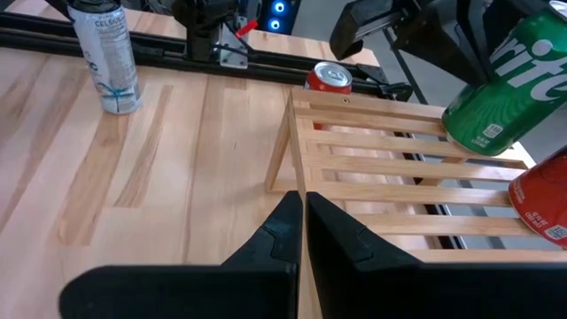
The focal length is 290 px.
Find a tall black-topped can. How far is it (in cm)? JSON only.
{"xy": [97, 14], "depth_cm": 31.9}
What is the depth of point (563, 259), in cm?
22.1
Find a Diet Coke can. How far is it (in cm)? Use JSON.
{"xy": [538, 187], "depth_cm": 21.9}
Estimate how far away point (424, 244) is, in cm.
39.5
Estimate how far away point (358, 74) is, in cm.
62.2
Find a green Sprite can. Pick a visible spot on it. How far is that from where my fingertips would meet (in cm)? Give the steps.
Where the fingertips would meet: pixel (310, 205), depth ≈ 10.9 cm
Green Sprite can: pixel (494, 111), depth ≈ 23.6 cm
Ahead = object depth - fingertip depth = 23.6 - 10.9 = 12.7 cm
Right of the fingertips ≈ 16.6 cm
Down from the fingertips ≈ -5.6 cm
Distance = √(ahead² + right² + down²) = √(12.7² + 16.6² + (-5.6)²) = 21.6 cm
